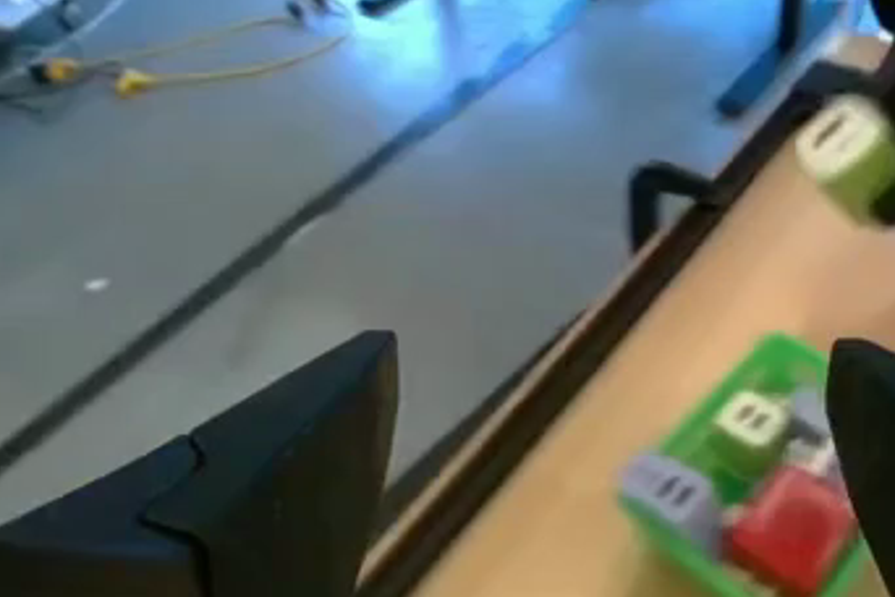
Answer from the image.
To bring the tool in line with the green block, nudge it right.
